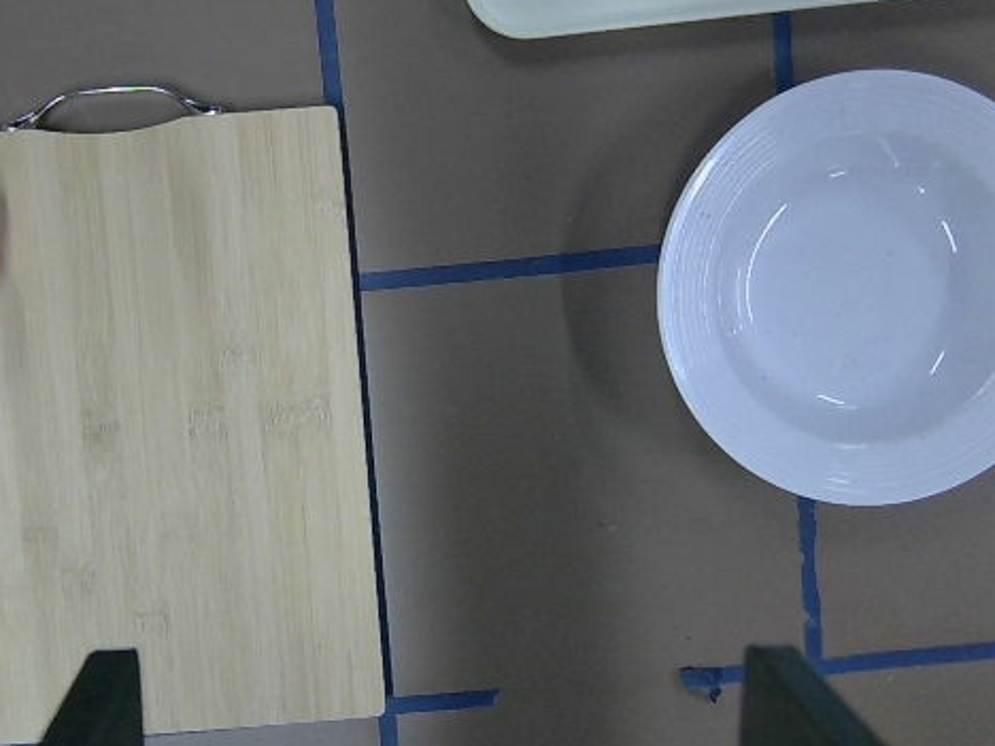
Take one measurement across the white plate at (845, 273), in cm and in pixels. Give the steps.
Actual size ≈ 22.0 cm
Edge pixels: (845, 75), (845, 502)
Size in pixels = 502 - 75 = 427 px
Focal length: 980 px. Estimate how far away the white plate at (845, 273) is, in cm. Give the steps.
Distance from the camera = focal length * actual size / size in pixels = 980 * 22.0 / 427 = 50.5 cm
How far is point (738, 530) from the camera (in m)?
0.546
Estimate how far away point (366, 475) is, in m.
0.536
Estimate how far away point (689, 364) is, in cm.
50.7
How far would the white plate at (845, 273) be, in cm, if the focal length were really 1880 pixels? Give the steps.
Distance from the camera = focal length * actual size / size in pixels = 1880 * 22.0 / 427 = 96.9 cm
